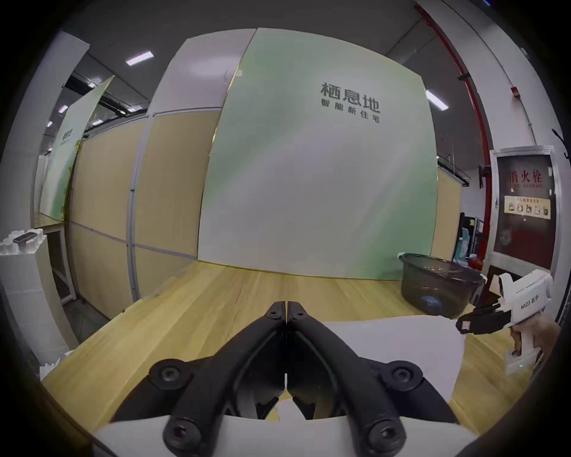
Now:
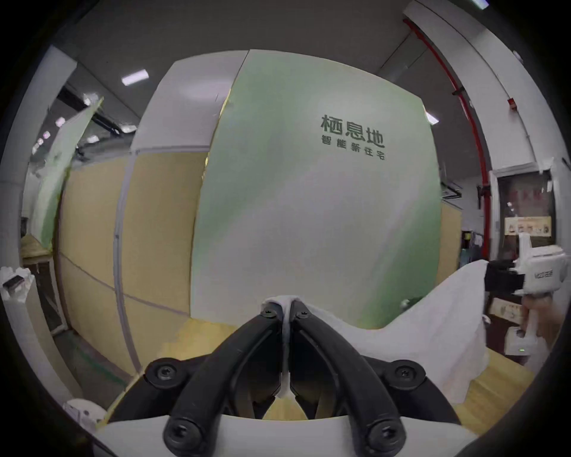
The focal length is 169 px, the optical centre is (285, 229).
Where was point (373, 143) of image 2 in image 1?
[369, 108]
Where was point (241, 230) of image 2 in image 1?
[247, 175]
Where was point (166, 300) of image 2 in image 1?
[175, 246]
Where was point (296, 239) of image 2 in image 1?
[296, 184]
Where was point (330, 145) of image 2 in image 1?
[329, 107]
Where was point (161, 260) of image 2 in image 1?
[173, 207]
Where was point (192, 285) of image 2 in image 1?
[200, 228]
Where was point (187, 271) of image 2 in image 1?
[197, 215]
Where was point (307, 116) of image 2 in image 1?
[308, 84]
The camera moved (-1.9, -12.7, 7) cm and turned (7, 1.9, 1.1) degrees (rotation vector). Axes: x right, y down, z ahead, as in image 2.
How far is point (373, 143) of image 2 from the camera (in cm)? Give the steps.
Match in image 1: (369, 108)
Lens distortion: too large to triangulate
Estimated depth ≈ 61.9 cm
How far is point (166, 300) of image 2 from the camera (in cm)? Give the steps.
Match in image 1: (175, 246)
Lens distortion: too large to triangulate
Estimated depth ≈ 52.8 cm
